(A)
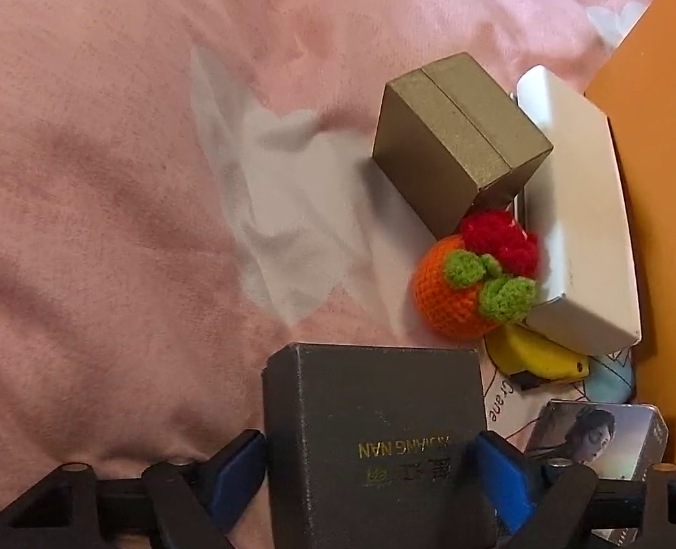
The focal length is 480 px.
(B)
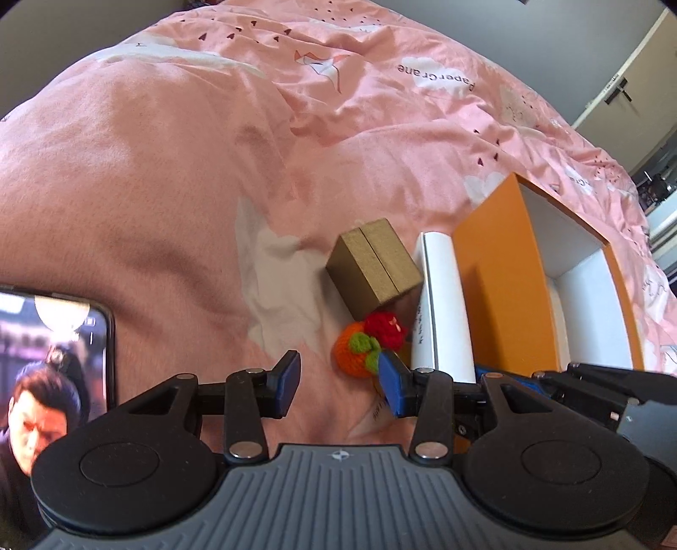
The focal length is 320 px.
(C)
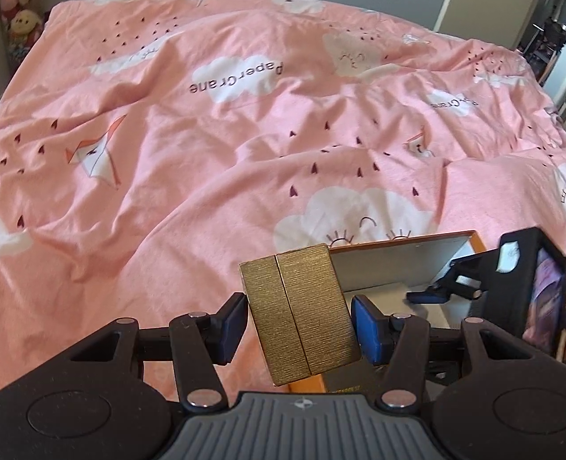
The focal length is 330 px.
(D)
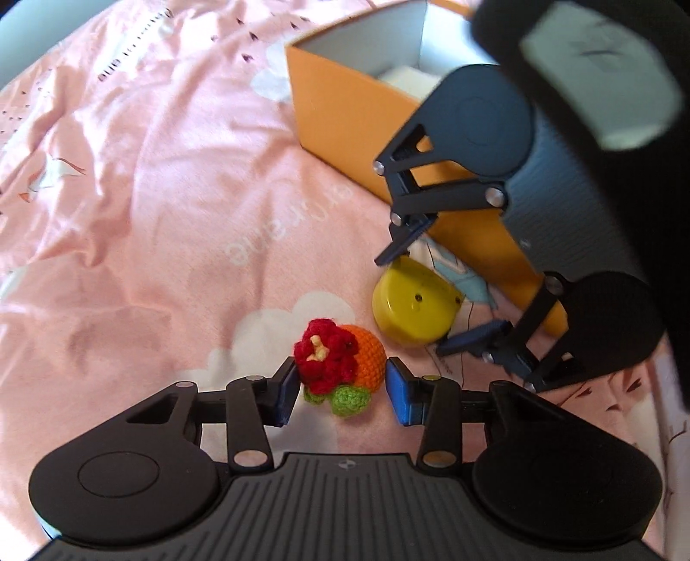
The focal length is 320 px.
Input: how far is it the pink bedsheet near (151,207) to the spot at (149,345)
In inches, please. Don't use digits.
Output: five inches
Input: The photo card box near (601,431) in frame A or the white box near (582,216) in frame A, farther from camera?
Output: the white box
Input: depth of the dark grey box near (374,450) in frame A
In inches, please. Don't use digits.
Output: five inches
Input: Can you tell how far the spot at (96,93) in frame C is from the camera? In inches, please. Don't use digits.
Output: eighteen inches
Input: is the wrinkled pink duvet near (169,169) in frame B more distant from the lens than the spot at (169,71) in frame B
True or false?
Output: false
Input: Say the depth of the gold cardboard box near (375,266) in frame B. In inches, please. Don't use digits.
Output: nine inches
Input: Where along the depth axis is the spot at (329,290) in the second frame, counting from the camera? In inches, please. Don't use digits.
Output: ten inches
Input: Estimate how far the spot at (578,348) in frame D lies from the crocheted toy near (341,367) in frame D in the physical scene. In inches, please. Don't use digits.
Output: four inches
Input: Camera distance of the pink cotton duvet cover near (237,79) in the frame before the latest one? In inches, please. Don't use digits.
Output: twenty-one inches
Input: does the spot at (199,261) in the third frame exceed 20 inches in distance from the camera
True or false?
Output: false
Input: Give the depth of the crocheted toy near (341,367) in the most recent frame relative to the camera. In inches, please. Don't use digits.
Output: six inches
